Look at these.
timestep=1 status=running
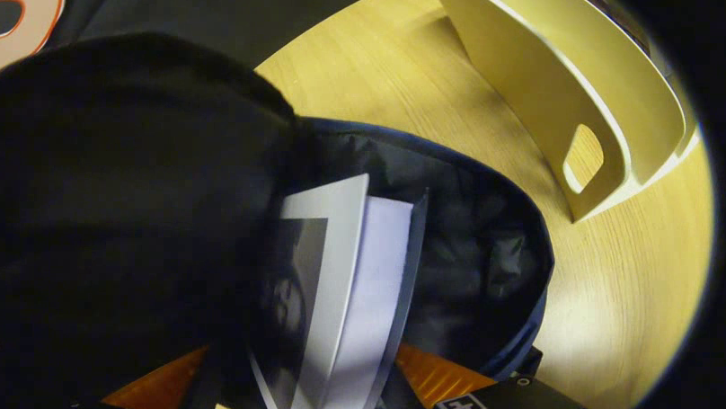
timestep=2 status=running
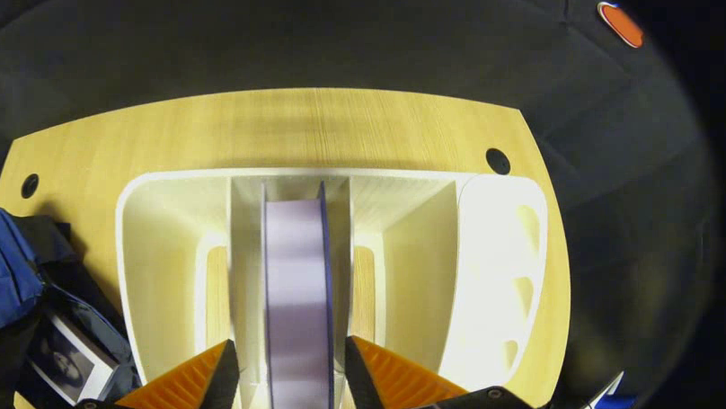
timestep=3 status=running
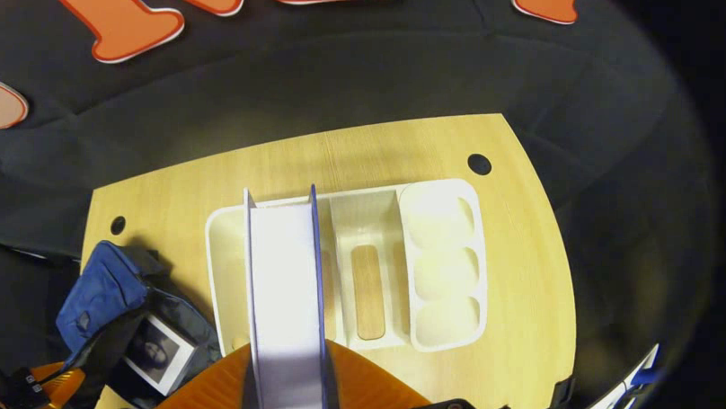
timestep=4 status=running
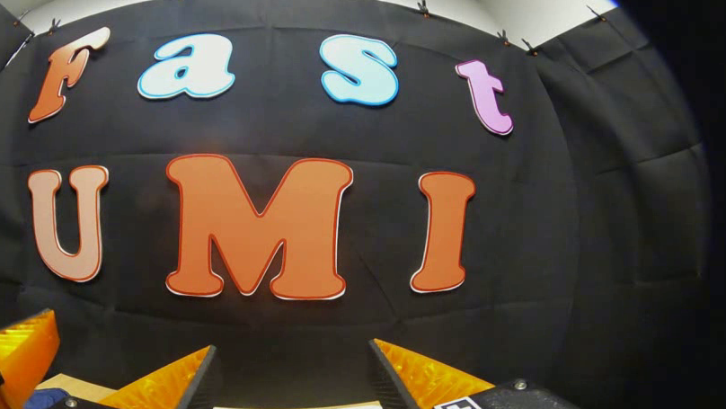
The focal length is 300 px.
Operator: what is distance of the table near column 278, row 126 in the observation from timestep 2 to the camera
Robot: 38.5 cm
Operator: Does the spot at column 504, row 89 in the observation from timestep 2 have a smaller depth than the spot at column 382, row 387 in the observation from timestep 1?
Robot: no
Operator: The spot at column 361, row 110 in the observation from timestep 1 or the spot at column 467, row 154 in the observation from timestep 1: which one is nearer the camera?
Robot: the spot at column 467, row 154 in the observation from timestep 1
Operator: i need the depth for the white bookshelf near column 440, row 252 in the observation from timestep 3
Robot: 33.0 cm
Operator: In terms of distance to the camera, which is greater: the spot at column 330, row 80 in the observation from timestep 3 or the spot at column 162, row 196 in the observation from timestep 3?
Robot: the spot at column 162, row 196 in the observation from timestep 3
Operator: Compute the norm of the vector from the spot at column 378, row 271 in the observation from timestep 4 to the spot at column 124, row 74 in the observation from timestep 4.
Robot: 77.1 cm
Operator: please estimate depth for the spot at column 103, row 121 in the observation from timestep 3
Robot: 31.2 cm
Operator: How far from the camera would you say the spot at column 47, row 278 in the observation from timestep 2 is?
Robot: 16.9 cm
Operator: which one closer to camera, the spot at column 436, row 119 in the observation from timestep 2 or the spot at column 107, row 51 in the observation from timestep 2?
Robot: the spot at column 107, row 51 in the observation from timestep 2
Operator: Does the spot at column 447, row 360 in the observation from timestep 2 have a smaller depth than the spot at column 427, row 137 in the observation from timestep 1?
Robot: yes
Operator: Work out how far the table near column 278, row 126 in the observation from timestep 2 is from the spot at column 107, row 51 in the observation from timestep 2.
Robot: 26.6 cm
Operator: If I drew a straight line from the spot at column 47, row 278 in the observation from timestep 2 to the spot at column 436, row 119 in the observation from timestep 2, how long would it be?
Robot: 60.8 cm
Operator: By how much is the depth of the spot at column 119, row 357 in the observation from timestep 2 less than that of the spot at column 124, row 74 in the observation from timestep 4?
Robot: 22.9 cm
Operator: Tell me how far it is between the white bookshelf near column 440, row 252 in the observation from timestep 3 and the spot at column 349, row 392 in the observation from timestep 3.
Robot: 26.2 cm
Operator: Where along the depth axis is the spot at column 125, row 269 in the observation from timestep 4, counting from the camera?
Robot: 41.5 cm
